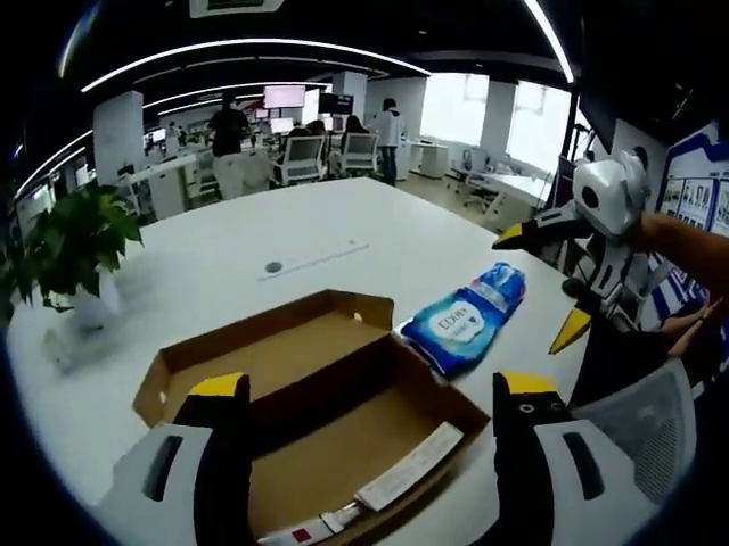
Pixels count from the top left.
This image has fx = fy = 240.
- Is it the case that point <443, 130> lies farther from the camera than point <359, 203>?
- Yes.
- Say the depth of point <563, 203>. [cm]
- 66.6 cm.
- Determine whether point <338, 197> is located at a distance greater than 200 cm from the camera.
- No.
- I'd like the distance from the camera to point <530, 192>. [cm]
- 171.2 cm.
- From where this photo was taken, how far away is point <353, 213>, in cm?
- 77.3 cm.
- Along the viewing direction, how far away is point <261, 195>, in cm?
- 89.1 cm.
- What's the distance between point <338, 197> and point <359, 203>, in cm?
- 10.1 cm.
- If I drew a straight line from point <563, 203> to point <261, 195>, how long would it be, in cm?
- 119.8 cm.
